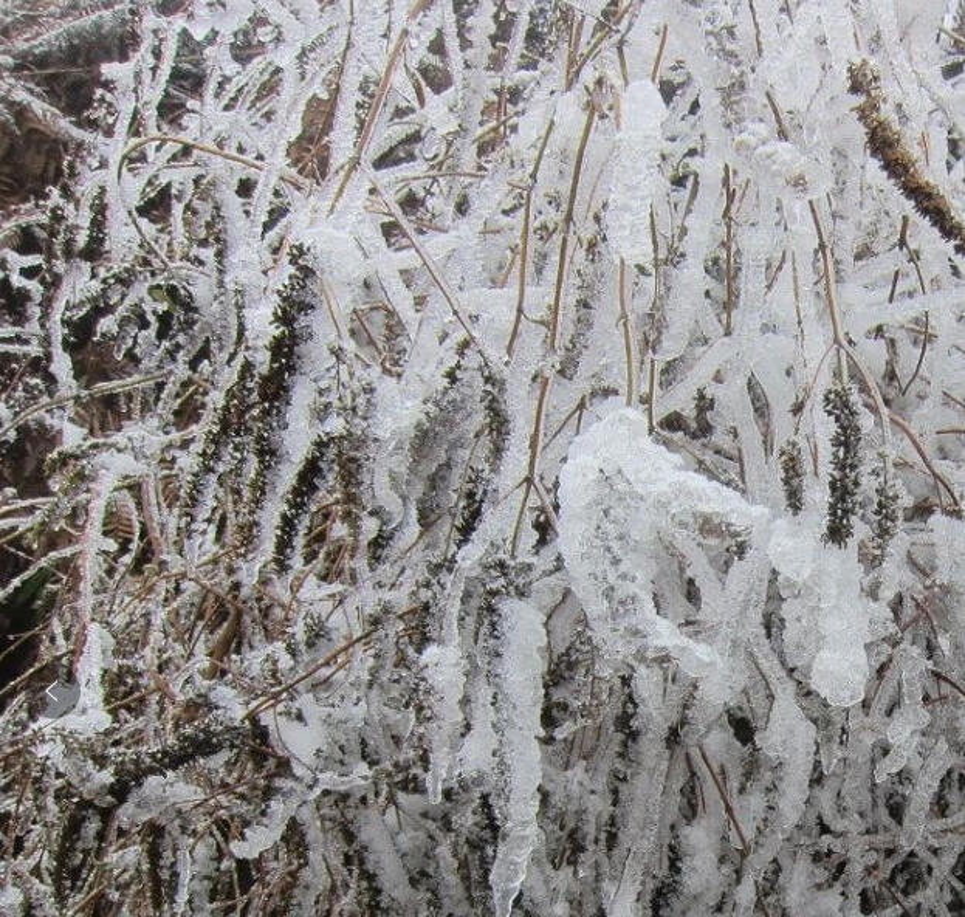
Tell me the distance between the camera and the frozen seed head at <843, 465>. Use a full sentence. The distance between the lens and the frozen seed head at <843, 465> is 86.4 centimetres.
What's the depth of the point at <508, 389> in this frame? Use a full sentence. The camera sees the point at <508, 389> at a depth of 90.3 centimetres.
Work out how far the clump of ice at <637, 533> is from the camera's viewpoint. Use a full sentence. From the lens, the clump of ice at <637, 533> is about 86.1 centimetres away.
